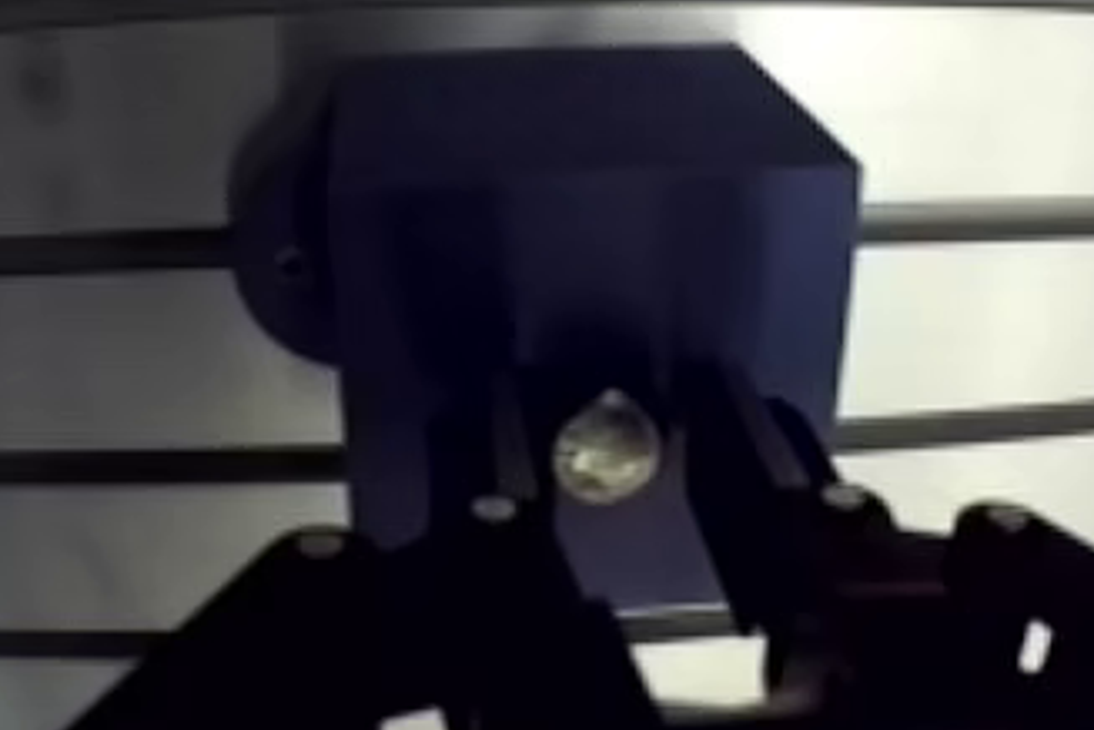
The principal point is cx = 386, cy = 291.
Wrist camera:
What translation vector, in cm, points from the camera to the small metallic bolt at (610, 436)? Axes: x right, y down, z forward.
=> (3.1, 2.0, 17.6)
